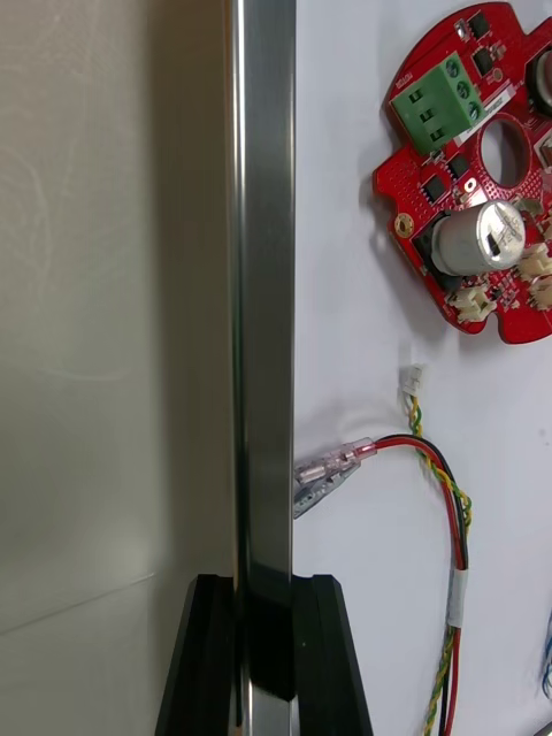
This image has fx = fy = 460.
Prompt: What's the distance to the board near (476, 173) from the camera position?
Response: Looks like 13.8 centimeters.

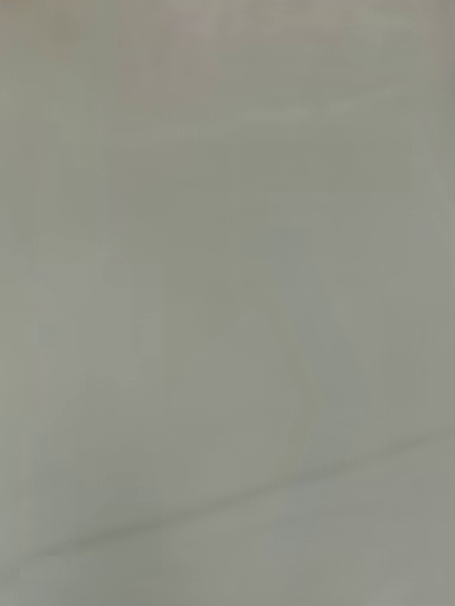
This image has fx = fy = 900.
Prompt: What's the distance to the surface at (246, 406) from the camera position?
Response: Looks like 23.6 centimeters.

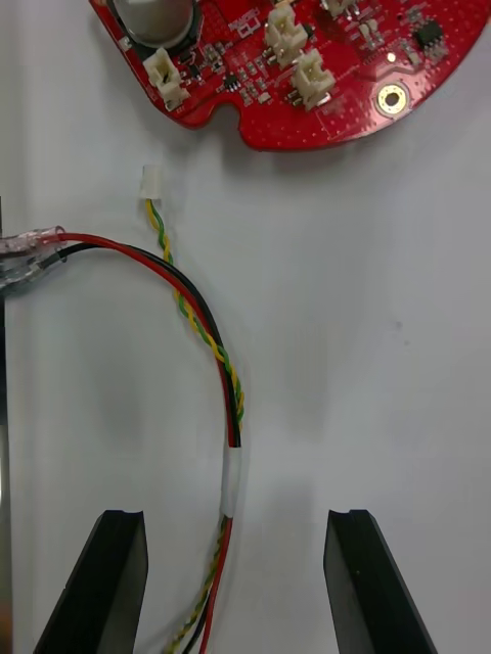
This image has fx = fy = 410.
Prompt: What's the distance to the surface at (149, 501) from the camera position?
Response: Looks like 12.9 centimeters.

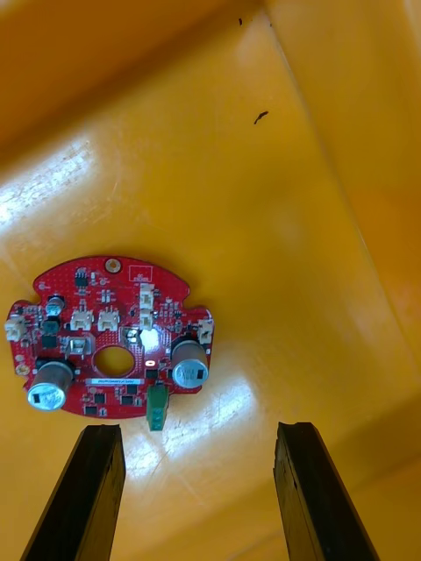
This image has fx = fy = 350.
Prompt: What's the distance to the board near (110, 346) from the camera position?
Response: Looks like 15.9 centimeters.

